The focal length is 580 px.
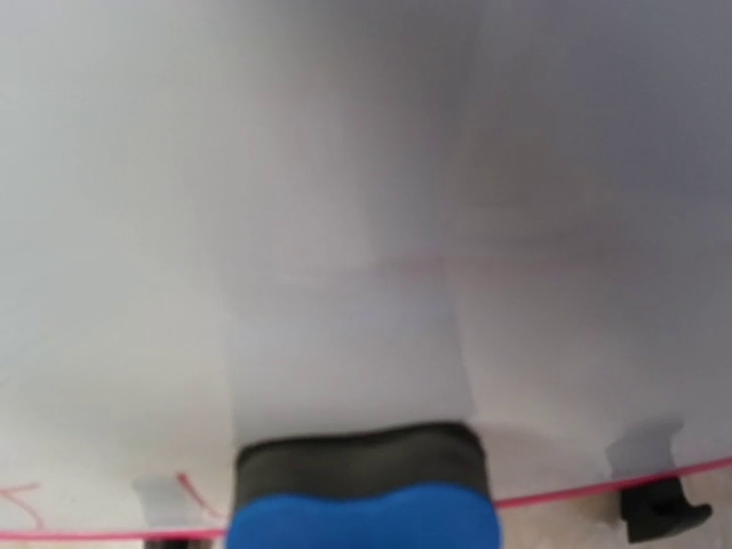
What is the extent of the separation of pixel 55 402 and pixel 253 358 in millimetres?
31

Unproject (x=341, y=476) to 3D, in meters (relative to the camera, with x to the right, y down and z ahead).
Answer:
(-0.003, 0.028, 0.078)

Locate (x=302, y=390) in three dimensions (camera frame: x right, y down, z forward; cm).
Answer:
(-0.8, 1.5, 7.5)

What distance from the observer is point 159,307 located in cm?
5.6

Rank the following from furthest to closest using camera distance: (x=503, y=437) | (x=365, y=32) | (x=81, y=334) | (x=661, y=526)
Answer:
(x=661, y=526)
(x=503, y=437)
(x=81, y=334)
(x=365, y=32)

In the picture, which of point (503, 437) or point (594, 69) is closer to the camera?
point (594, 69)

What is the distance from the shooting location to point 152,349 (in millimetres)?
63

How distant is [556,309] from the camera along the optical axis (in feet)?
0.21

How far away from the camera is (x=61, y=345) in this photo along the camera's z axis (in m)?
0.06

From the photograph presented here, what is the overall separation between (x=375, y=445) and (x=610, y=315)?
0.04m

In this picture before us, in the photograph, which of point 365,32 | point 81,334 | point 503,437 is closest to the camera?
point 365,32

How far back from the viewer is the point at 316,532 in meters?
0.07

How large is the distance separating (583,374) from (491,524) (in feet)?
0.08

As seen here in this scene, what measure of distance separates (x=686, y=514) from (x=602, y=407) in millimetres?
90

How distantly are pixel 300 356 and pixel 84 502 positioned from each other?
0.275 ft

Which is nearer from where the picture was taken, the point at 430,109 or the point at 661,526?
the point at 430,109

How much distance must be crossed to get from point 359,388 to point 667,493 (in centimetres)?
13.2

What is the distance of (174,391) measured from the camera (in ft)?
0.24

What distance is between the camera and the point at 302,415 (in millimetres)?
82

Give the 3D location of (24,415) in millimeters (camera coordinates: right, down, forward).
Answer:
(-48, 20, 76)

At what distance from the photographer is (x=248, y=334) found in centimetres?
6.2

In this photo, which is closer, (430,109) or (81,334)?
(430,109)

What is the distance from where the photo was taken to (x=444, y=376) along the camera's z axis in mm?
75
